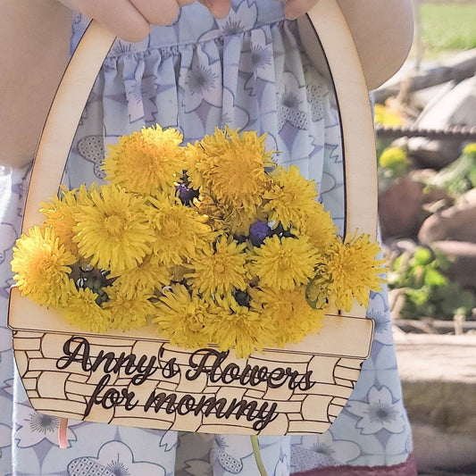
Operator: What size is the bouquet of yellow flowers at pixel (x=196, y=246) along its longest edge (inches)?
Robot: 7.0
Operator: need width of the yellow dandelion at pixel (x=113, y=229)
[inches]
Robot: 1.6
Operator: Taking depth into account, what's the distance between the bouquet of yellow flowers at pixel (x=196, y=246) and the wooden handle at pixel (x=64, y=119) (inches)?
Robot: 4.1
